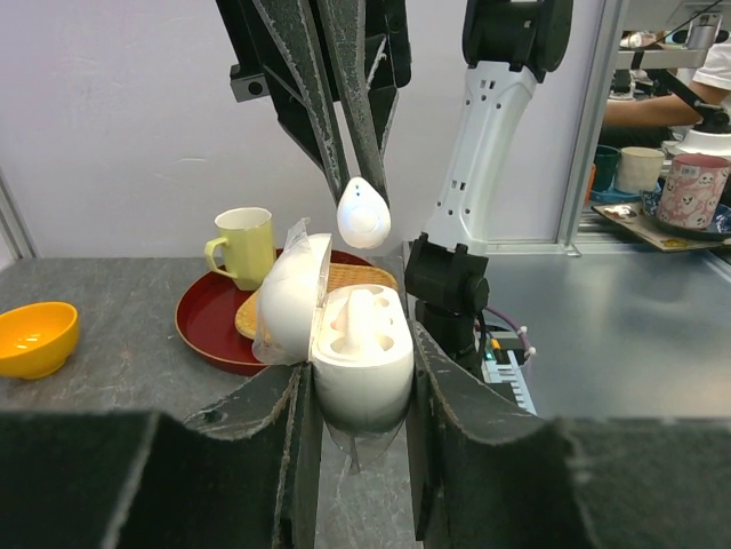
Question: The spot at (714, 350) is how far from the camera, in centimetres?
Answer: Close to 55.7 cm.

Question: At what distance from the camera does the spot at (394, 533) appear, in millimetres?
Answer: The spot at (394, 533) sits about 370 mm away.

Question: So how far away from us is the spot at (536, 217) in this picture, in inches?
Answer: Maybe 31.7 in.

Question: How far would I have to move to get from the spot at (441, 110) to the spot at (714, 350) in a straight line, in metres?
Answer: About 0.510 m, straight-line.

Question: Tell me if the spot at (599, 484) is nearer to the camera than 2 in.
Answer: yes

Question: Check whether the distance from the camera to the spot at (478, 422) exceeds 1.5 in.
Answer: yes

